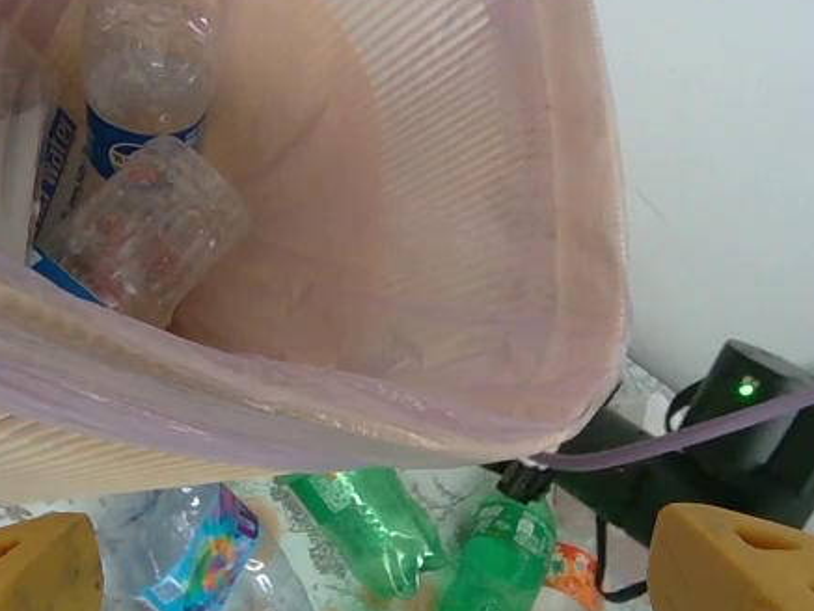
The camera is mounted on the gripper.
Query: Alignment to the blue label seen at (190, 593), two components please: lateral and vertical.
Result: Move 8.5cm left and 21.8cm down to align with the blue label seen at (190, 593).
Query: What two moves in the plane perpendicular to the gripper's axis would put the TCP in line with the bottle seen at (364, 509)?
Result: The alignment correction needed for the bottle seen at (364, 509) in the tool frame is 0.2cm left and 24.3cm down.
